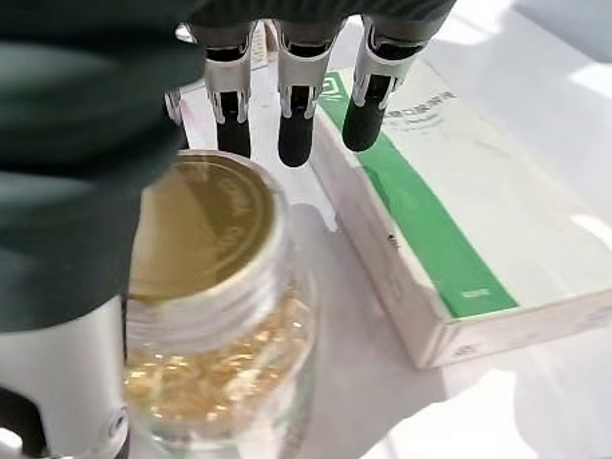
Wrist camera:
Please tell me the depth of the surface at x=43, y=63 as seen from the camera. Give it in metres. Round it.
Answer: I'd estimate 0.04 m.
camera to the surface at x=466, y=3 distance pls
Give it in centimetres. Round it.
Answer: The camera is 40 cm from the surface at x=466, y=3.
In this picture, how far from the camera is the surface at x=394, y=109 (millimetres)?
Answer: Around 230 mm.
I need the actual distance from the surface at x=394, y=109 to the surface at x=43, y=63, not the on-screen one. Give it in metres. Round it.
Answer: I'd say 0.21 m.
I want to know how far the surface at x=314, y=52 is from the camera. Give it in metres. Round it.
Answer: Depth: 0.12 m.
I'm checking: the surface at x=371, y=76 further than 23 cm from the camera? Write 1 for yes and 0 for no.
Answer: 0
